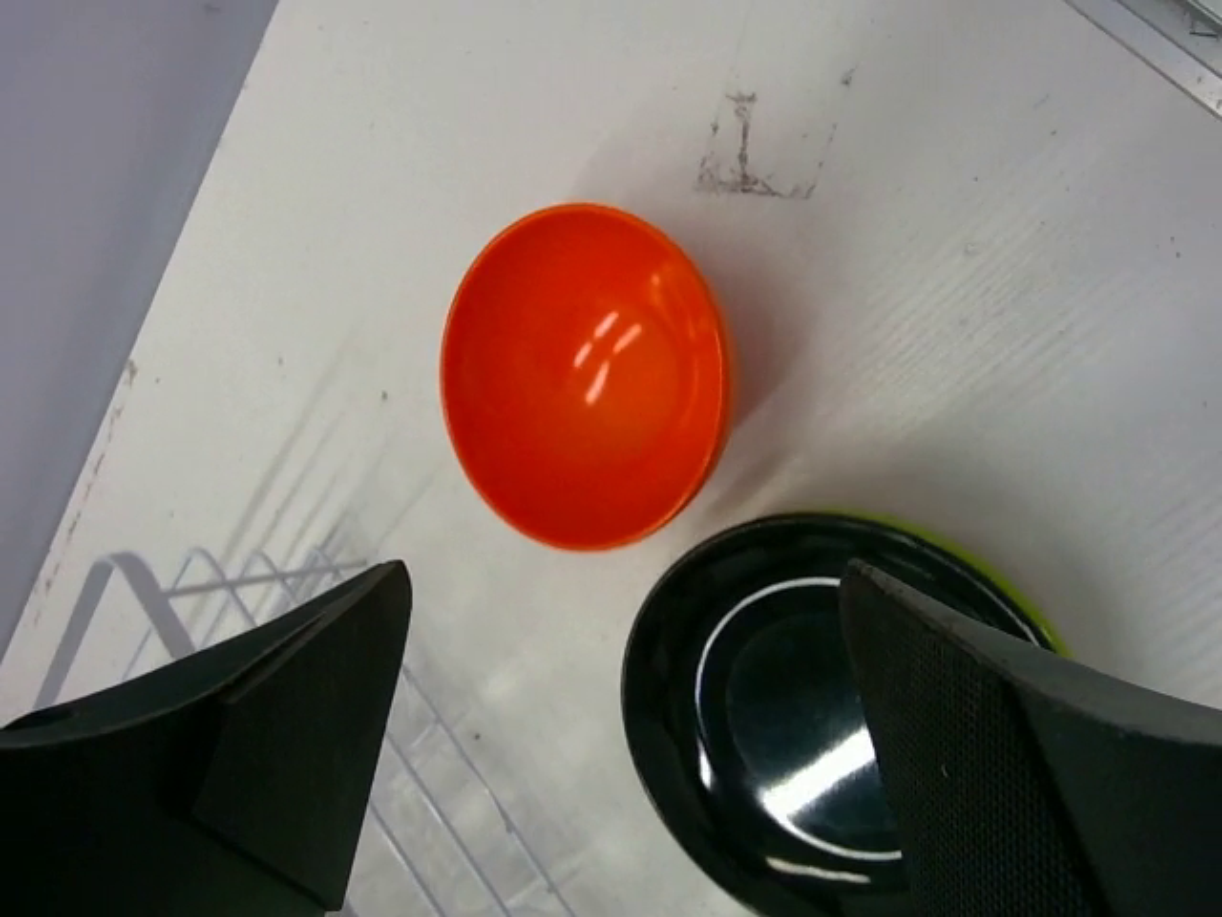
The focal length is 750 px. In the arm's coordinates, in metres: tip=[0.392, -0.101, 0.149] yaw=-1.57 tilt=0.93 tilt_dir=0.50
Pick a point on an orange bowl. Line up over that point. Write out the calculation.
Orange bowl: pixel (587, 383)
Spot straight below the gripper: (828, 491)
Offset right in the image ≈ -0.082 m
Offset up in the image ≈ 0.038 m
Image right, in the arm's axes = (cos(yaw), sin(yaw)) = (cos(-1.57), sin(-1.57)) = (0.001, -1.000)
Image up, in the arm's axes = (-sin(yaw), cos(yaw)) = (1.000, 0.001)
Move = offset right × image right + offset up × image up = -0.082 × (0.001, -1.000) + 0.038 × (1.000, 0.001) = (0.038, 0.082) m
Target = tip + move = (0.392, -0.101) + (0.038, 0.082) = (0.430, -0.019) m
Distance to move = √(0.038² + 0.082²) = 0.090 m
Lined up before moving (within 0.02 m)? 0.090 ≥ 0.02, so no
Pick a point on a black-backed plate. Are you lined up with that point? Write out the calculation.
Black-backed plate: pixel (745, 725)
Spot straight below the gripper: (828, 491)
Offset right in the image ≈ -0.024 m
Offset up in the image ≈ -0.085 m
Image right, in the arm's axes = (cos(yaw), sin(yaw)) = (cos(-1.57), sin(-1.57)) = (0.001, -1.000)
Image up, in the arm's axes = (-sin(yaw), cos(yaw)) = (1.000, 0.001)
Move = offset right × image right + offset up × image up = -0.024 × (0.001, -1.000) + (-0.085) × (1.000, 0.001) = (-0.085, 0.024) m
Target = tip + move = (0.392, -0.101) + (-0.085, 0.024) = (0.307, -0.077) m
Distance to move = √((-0.085)² + 0.024²) = 0.088 m
Lined up (within 0.02 m)? 0.088 ≥ 0.02, so no
